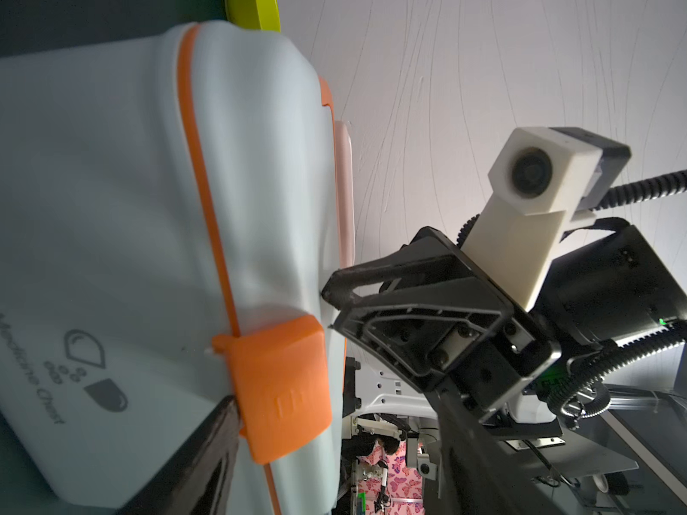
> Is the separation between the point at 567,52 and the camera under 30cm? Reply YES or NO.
NO
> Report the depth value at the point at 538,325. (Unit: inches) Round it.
6in
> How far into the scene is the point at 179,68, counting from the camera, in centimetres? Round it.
7cm
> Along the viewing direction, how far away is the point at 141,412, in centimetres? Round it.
12cm
